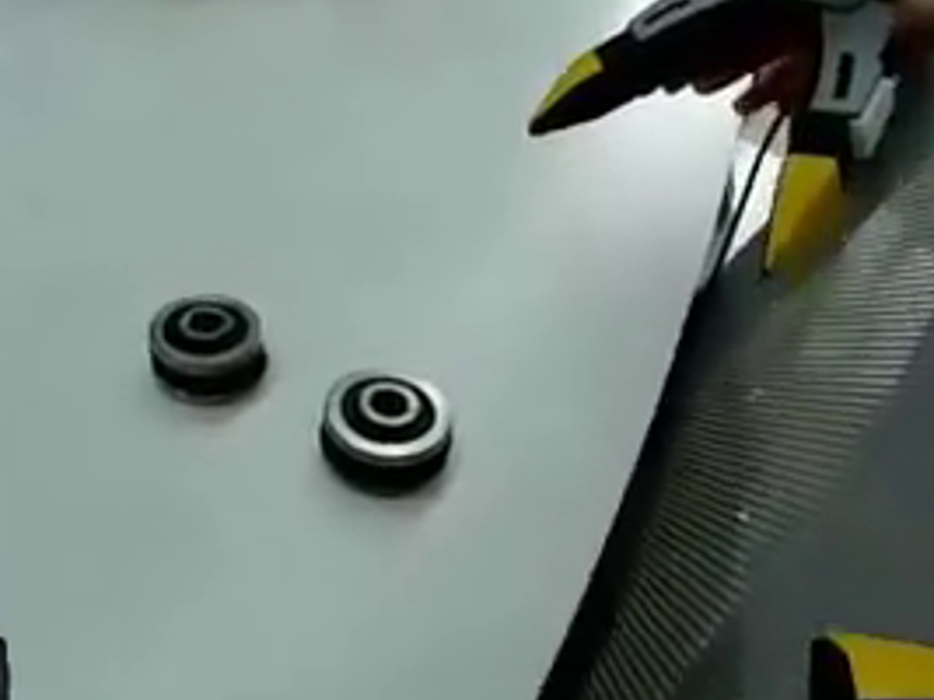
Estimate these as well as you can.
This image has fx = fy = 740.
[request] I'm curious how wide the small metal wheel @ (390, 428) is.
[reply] It measures about 4.0 cm.
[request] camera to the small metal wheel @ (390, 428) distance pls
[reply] The small metal wheel @ (390, 428) sits about 23.4 cm away.
